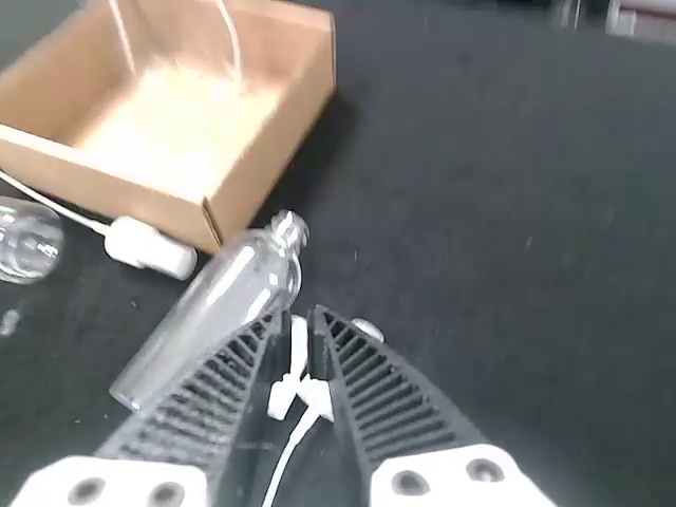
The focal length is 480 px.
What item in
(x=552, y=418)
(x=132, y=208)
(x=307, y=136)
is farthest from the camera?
(x=307, y=136)

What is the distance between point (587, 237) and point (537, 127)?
7.4 centimetres

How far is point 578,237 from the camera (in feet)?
0.77

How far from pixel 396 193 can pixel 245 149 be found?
3.31 inches

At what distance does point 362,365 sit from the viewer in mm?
106

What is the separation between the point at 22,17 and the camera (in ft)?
1.17

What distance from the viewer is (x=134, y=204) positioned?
22.3cm

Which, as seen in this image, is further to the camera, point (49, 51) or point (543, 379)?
point (49, 51)

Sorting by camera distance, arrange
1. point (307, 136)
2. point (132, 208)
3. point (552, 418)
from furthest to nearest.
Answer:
point (307, 136) → point (132, 208) → point (552, 418)

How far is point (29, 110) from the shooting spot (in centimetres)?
26.1

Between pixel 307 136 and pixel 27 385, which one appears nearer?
pixel 27 385

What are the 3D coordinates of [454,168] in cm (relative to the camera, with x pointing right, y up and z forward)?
(6.7, 4.3, 26.0)

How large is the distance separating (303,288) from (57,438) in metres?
0.12

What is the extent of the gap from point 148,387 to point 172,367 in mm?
11

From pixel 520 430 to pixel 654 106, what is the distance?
20.6 centimetres

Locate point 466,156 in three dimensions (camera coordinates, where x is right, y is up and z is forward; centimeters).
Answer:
(7.4, 5.0, 26.3)

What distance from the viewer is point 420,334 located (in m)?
0.21

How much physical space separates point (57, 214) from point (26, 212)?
1.6 centimetres

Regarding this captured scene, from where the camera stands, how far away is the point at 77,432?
201mm

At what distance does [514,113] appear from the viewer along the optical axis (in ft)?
0.91

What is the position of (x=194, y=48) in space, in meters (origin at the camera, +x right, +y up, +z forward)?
(-0.086, 0.127, 0.305)

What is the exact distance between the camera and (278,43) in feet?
0.91

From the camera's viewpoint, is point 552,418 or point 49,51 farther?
point 49,51
